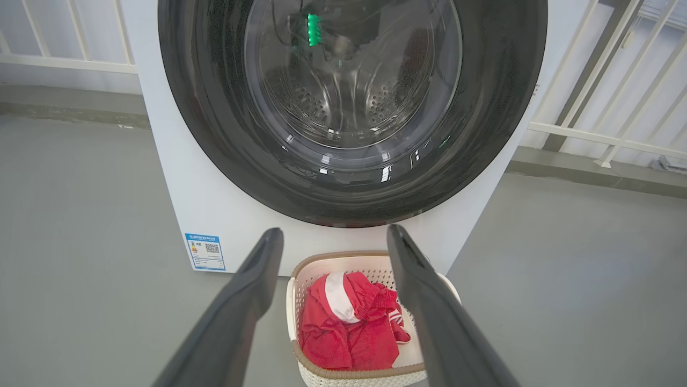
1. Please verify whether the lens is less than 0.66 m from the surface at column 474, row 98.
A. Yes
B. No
A
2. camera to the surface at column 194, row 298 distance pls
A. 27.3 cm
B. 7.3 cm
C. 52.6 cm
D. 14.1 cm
C
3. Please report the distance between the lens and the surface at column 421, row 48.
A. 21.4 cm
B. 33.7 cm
B
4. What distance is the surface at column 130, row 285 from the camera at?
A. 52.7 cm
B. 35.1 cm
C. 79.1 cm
A
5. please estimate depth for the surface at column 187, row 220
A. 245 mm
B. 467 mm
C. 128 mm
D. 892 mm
B
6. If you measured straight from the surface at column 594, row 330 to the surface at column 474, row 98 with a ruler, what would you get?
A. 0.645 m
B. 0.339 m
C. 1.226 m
A
